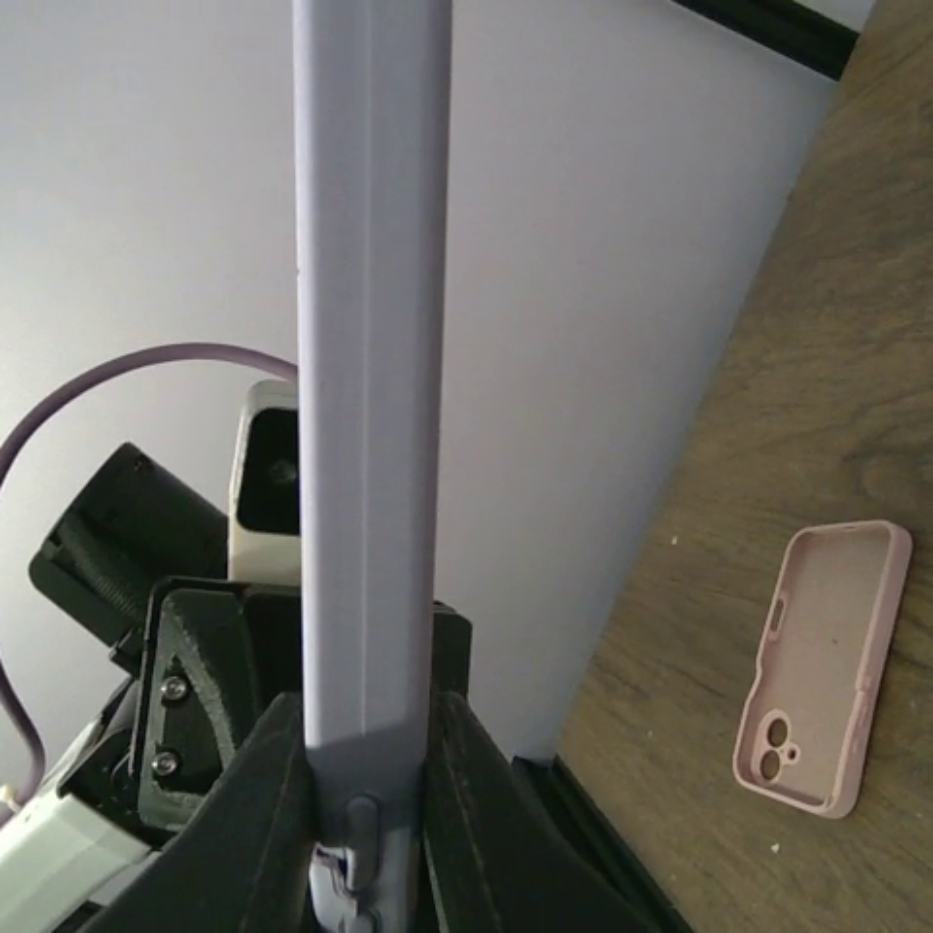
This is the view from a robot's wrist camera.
The range from the camera to the pink case is 0.392 m.
The real-world length of the pink case comes to approximately 0.155 m.
